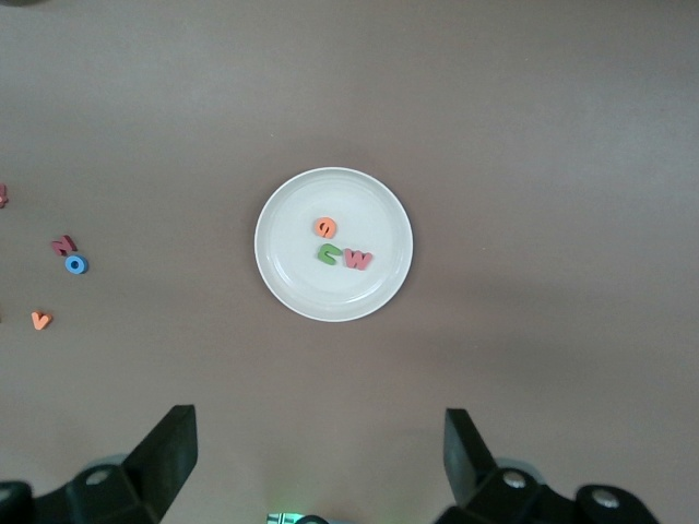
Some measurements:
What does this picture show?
A round white plate holding three colourful letter pieces sits on a plain greyish-brown surface, with more small pieces off to the left and dark gripper fingers at the bottom edge.
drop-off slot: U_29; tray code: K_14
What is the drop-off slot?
The drop-off slot is U_29.
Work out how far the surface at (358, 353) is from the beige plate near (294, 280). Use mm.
139 millimetres
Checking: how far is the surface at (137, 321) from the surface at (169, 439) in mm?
522 millimetres
